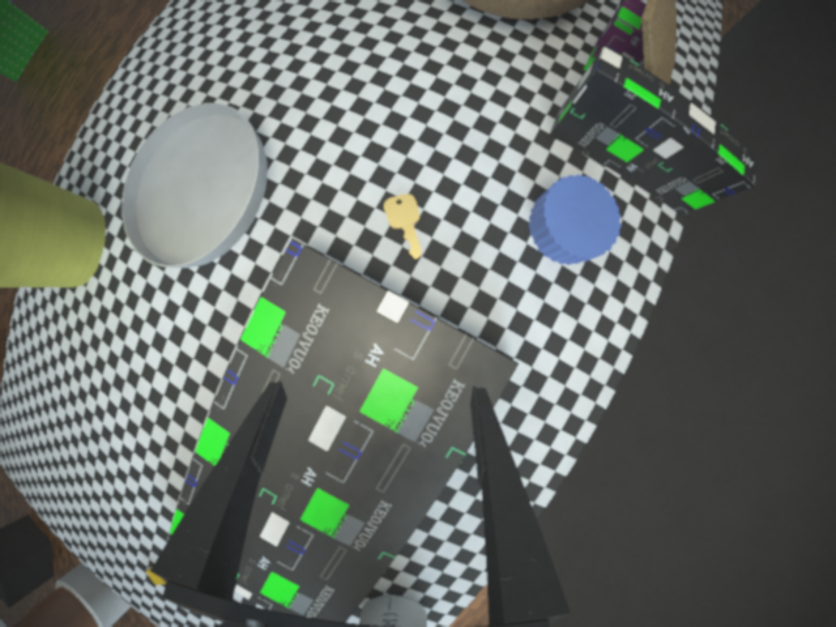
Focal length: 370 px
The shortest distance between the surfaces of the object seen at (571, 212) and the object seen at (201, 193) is 178 mm.
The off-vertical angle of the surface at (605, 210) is 90 deg.
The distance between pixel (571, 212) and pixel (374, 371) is 147 mm.
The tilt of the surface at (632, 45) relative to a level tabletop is 90 deg.
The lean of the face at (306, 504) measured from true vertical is 90 deg.
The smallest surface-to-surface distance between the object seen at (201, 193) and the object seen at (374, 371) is 43 mm.
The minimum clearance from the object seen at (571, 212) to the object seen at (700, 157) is 33 mm.
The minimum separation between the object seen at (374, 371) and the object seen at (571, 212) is 70 mm.
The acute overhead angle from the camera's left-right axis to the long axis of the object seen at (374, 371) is 61 deg.
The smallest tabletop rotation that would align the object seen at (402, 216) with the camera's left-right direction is 73 deg.
